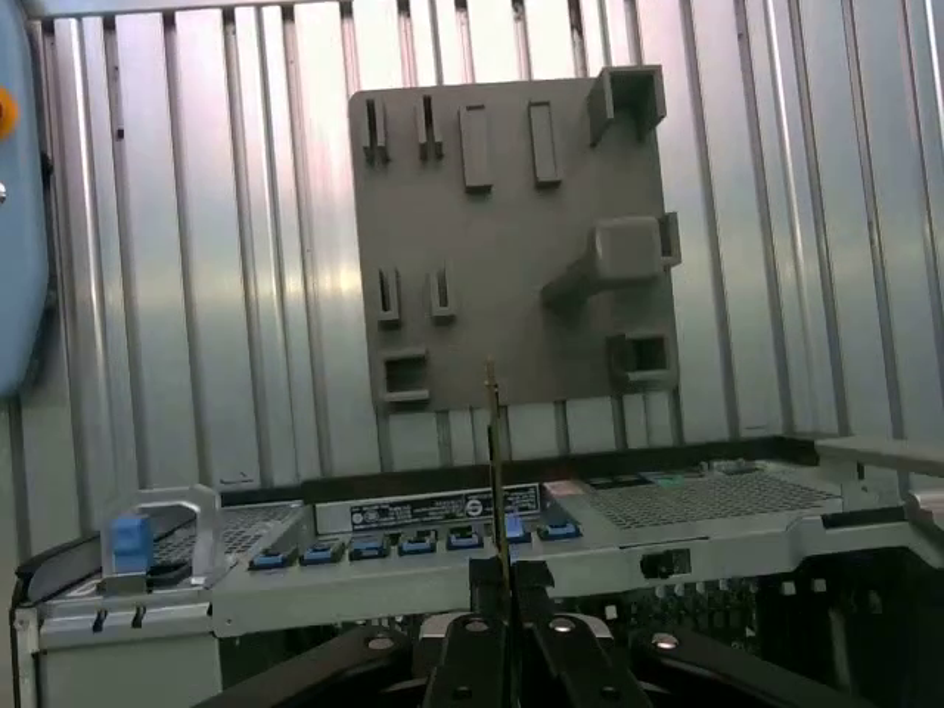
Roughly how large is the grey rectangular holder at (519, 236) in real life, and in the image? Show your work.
Actual span: about 21.5 cm
Edges: (503, 84), (534, 402)
Apparent span = sqrt((534 - 503)^2 + (402 - 84)^2) = 320 px
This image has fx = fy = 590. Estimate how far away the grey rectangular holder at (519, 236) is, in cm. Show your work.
Distance = focal length * actual span / apparent span = 590 * 21.5 / 320 = 39.6 cm
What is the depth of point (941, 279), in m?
0.411
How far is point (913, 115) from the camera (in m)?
0.416
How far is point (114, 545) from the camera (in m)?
0.221
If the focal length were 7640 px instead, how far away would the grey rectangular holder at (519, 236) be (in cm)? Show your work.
Distance = focal length * actual span / apparent span = 7640 * 21.5 / 320 = 513.3 cm
